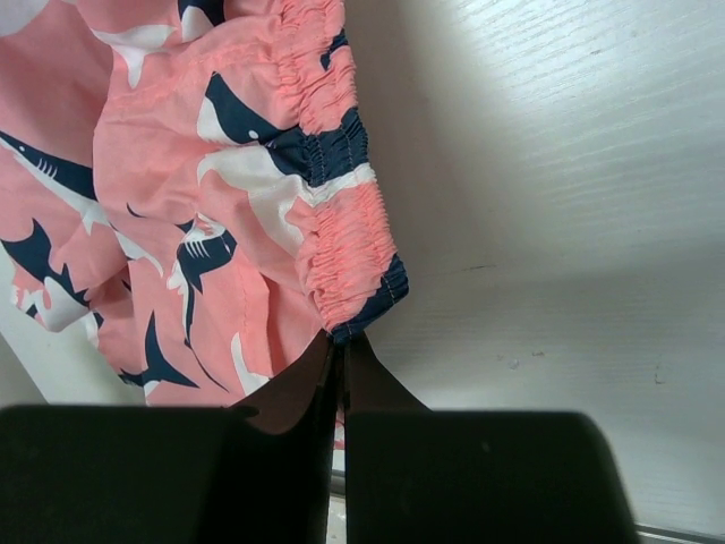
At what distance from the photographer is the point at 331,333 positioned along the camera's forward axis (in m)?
0.127

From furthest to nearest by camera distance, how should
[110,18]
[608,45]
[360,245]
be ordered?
[110,18], [608,45], [360,245]

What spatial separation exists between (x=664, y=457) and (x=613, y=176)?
0.457ft

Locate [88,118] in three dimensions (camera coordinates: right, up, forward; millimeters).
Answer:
(-150, 87, 234)

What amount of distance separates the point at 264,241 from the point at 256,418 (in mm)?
113

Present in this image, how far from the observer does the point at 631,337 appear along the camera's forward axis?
191mm

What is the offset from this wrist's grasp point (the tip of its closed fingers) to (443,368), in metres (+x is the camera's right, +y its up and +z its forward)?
(0.050, -0.034, 0.102)

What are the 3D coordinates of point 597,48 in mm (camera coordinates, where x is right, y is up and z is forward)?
(81, 81, 153)

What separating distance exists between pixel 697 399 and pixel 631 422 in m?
0.030

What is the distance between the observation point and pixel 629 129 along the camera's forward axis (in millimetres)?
159

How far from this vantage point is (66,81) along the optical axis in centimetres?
22.5

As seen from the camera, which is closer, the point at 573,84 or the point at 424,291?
the point at 573,84

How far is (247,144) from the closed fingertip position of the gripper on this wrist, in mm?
79

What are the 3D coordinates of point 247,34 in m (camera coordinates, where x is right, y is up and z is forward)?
(-0.042, 0.086, 0.153)

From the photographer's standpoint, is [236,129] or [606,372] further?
[606,372]

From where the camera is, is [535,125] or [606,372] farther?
[606,372]

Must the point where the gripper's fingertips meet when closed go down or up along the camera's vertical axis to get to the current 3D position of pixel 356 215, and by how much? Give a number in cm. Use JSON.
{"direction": "up", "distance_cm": 3.5}

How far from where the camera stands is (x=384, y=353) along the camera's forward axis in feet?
0.882

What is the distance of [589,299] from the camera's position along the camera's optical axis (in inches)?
7.60

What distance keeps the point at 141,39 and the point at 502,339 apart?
0.217 metres

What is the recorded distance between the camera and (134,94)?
0.195 meters

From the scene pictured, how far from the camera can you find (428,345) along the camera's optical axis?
249mm

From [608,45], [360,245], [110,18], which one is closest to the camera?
[360,245]

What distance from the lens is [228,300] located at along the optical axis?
205 millimetres

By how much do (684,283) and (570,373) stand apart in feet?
0.217

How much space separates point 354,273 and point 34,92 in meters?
0.210

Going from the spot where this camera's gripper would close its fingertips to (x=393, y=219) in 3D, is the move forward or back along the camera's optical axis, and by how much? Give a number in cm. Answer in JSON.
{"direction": "forward", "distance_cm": 7.5}
